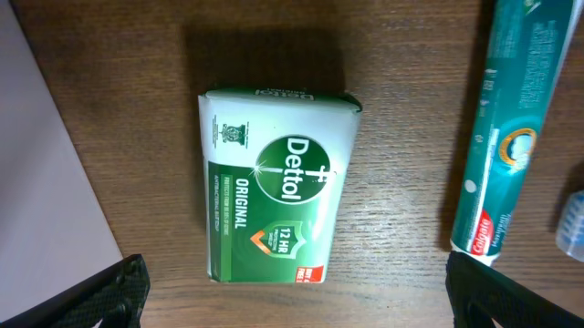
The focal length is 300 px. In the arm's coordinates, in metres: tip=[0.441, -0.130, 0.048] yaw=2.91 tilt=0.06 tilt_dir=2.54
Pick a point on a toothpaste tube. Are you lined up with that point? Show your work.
Toothpaste tube: pixel (534, 24)
Spot straight below the gripper: (286, 222)
Error right in the image: about 0.087 m
Error up in the image: about 0.072 m
Image right, in the arm's axes = (cos(yaw), sin(yaw)) = (cos(2.91), sin(2.91)) = (-0.973, 0.230)
Image up, in the arm's axes = (-sin(yaw), cos(yaw)) = (-0.230, -0.973)
Move = error right * image right + error up * image up = 0.087 * (-0.973, 0.230) + 0.072 * (-0.230, -0.973) = (-0.101, -0.050) m
Target = tip + move = (0.441, -0.130) + (-0.101, -0.050) = (0.340, -0.180) m
Distance to move = sqrt((-0.101)^2 + (-0.050)^2) = 0.113 m
Lined up (within 0.02 m)? 0.113 >= 0.02, so no
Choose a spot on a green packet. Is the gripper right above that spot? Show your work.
Green packet: pixel (278, 133)
Spot straight below the gripper: (286, 222)
Error right in the image: about -0.003 m
Error up in the image: about 0.037 m
Image right, in the arm's axes = (cos(yaw), sin(yaw)) = (cos(2.91), sin(2.91)) = (-0.973, 0.230)
Image up, in the arm's axes = (-sin(yaw), cos(yaw)) = (-0.230, -0.973)
Move = error right * image right + error up * image up = -0.003 * (-0.973, 0.230) + 0.037 * (-0.230, -0.973) = (-0.006, -0.037) m
Target = tip + move = (0.441, -0.130) + (-0.006, -0.037) = (0.435, -0.167) m
Distance to move = sqrt((-0.006)^2 + (-0.037)^2) = 0.037 m
Lined up (within 0.02 m)? 0.037 >= 0.02, so no
